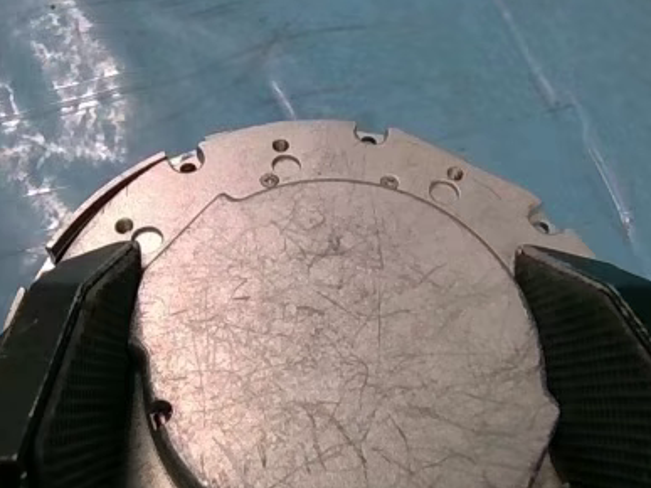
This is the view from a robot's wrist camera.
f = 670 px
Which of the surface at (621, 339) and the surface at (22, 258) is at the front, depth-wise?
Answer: the surface at (621, 339)
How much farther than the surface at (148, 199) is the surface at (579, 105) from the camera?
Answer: 7.6 cm
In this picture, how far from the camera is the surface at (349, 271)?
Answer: 9.6 cm
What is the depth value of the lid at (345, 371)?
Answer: 8.7 cm
